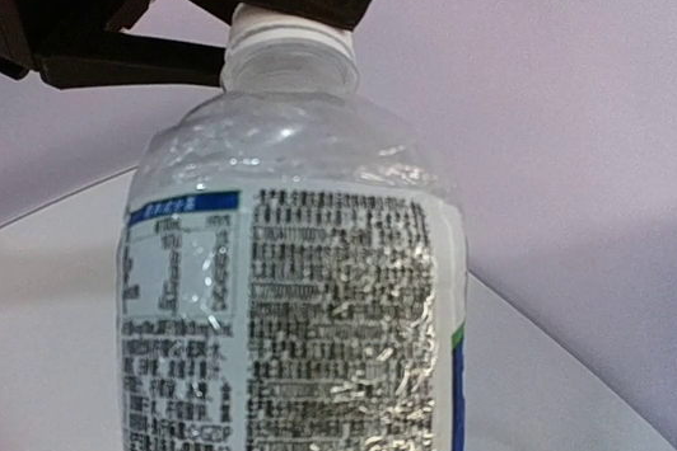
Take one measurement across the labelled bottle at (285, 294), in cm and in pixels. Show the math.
Actual size ≈ 5.2 cm
Endpoints: (120, 294), (463, 294)
Size in the image = 463 - 120 = 343 px
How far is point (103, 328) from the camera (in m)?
0.430
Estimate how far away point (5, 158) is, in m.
0.488
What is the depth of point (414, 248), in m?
0.061
